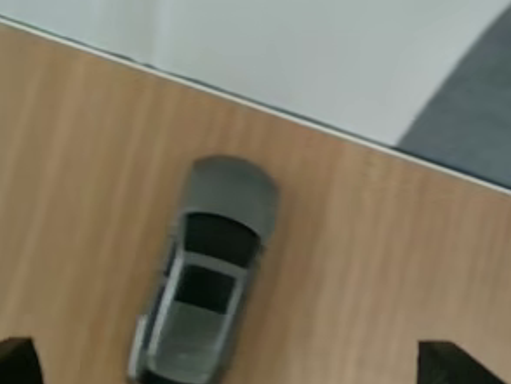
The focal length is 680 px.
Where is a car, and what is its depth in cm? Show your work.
Location: (185, 341)
Edges: (164, 267), (247, 294)
Apparent size = sqrt((247 - 164)^2 + (294 - 267)^2) = 87 px
Physical size: about 2.2 cm
Distance = focal length * physical size / apparent size = 680 * 2.2 / 87 = 17.2 cm
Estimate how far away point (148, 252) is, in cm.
19.2
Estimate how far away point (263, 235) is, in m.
0.181
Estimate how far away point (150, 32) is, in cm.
18.5
